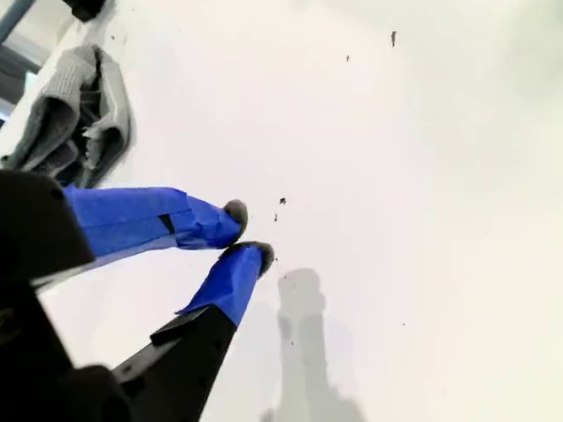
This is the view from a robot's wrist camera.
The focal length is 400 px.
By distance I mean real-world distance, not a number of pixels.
How much distance lies between the spot at pixel <383, 58> and the spot at pixel <318, 187>, point to point? -> 6.0 cm
Determine whether the spot at pixel <318, 187> is positioned at a distance of less than 30 cm from the camera. Return a boolean. -> true
What is the distance between the camera and the spot at pixel <331, 330>? -> 14.4 cm
